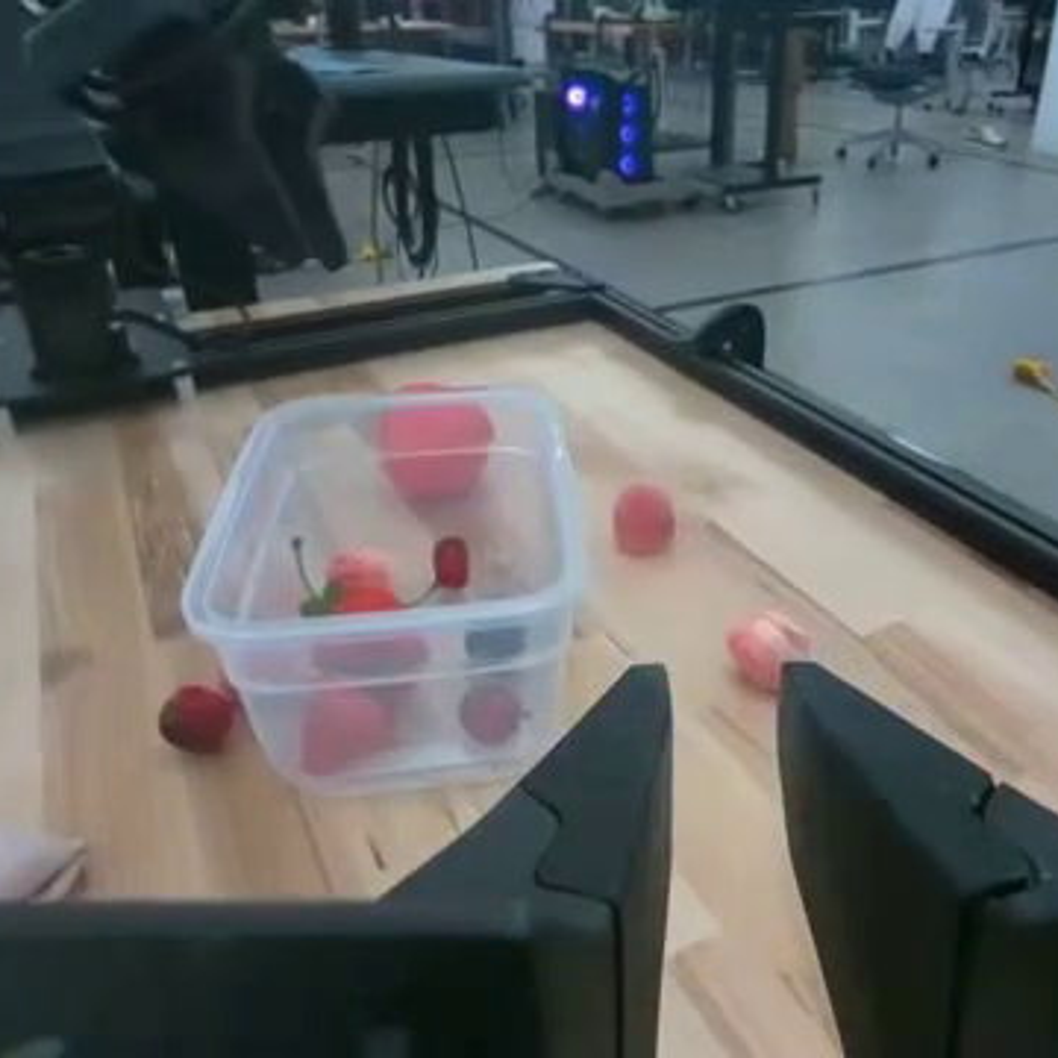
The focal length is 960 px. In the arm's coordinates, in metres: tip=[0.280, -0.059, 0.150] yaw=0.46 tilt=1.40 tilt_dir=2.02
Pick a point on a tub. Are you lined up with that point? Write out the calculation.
Tub: at (395, 633)
Going straight down, the gripper lands: below the picture
Error right in the picture ≈ -0.076 m
Error up in the picture ≈ 0.138 m
Picture right, in the arm's axes = (cos(yaw), sin(yaw)) = (cos(0.46), sin(0.46)) = (0.896, 0.444)
Picture up, in the arm's axes = (-sin(yaw), cos(yaw)) = (-0.444, 0.896)
Move = error right × picture right + error up × picture up = -0.076 × (0.896, 0.444) + 0.138 × (-0.444, 0.896) = (-0.129, 0.090) m
Goal = tip + move = (0.280, -0.059) + (-0.129, 0.090) = (0.151, 0.031) m
Distance to move = √((-0.129)² + 0.090²) = 0.157 m
Lined up (within 0.02 m)? 0.157 ≥ 0.02, so no
